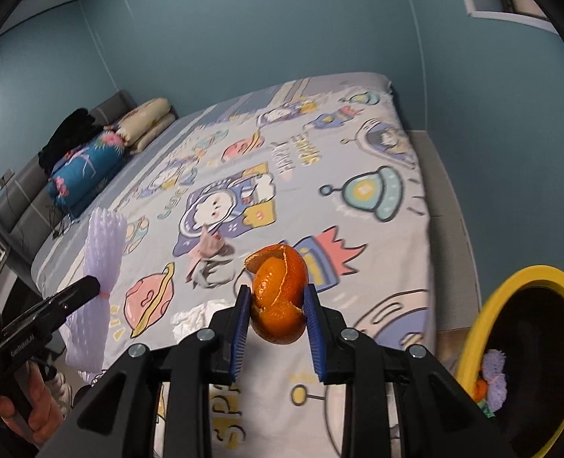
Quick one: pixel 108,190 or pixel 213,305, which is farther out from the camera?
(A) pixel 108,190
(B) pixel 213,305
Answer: (A)
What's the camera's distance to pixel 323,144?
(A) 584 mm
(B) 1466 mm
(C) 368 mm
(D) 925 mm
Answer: (A)
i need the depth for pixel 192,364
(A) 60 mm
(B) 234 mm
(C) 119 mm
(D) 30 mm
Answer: (A)
